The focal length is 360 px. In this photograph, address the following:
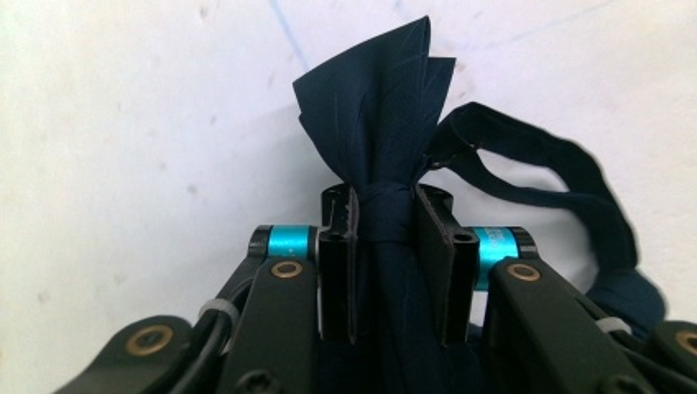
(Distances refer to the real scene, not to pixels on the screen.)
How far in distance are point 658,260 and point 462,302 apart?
0.093 meters

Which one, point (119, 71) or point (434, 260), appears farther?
point (119, 71)

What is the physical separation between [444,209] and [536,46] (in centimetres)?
10.8

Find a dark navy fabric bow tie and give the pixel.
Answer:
(387, 164)

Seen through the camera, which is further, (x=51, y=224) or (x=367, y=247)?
(x=51, y=224)

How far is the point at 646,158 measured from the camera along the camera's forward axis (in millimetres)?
133

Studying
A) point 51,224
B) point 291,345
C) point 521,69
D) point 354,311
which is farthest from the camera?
point 521,69

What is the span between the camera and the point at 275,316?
0.056 m

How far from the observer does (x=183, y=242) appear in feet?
0.404

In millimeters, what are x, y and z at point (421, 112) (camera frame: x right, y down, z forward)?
(20, -23, 97)

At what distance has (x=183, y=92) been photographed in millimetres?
144

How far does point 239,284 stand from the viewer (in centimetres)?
7.1

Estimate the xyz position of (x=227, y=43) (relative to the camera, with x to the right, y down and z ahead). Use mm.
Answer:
(-51, -66, 152)

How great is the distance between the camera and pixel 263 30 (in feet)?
0.508

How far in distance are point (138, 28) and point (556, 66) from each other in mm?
181

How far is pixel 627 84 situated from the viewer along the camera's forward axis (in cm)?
14.4

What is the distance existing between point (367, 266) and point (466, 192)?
43 millimetres

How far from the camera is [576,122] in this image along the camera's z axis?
138 mm
